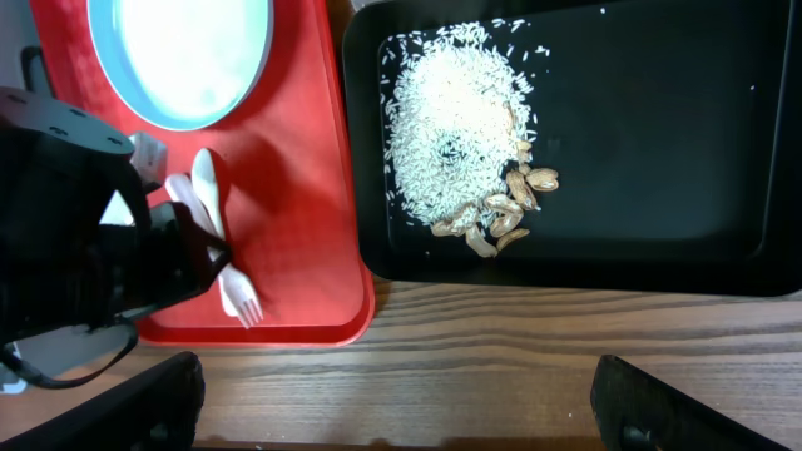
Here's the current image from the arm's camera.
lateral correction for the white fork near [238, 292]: left
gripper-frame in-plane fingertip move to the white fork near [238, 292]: 5.9 in left and 5.6 in down
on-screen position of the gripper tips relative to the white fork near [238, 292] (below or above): below
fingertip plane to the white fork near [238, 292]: 9.6 in
